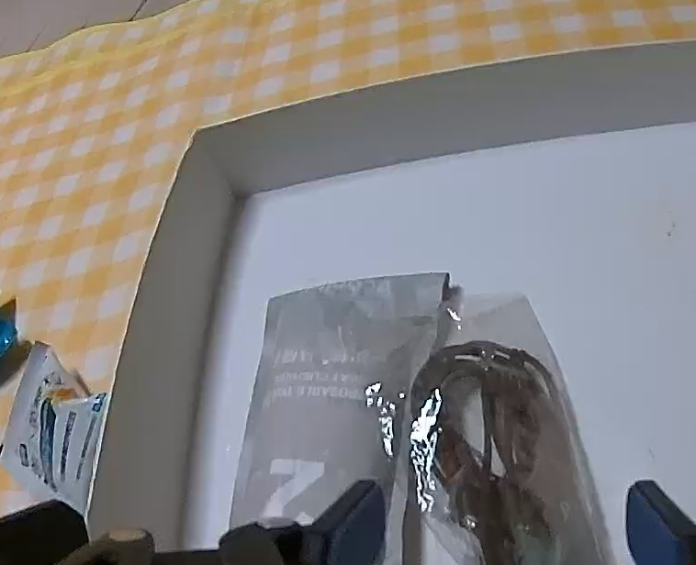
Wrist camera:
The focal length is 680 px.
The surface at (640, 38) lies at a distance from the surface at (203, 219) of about 11 inches.
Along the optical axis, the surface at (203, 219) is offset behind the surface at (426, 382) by 4 inches.
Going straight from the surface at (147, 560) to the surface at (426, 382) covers 7 inches.
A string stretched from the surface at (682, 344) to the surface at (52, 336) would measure 13 inches.
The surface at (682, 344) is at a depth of 10 inches.
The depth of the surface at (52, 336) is 15 inches.
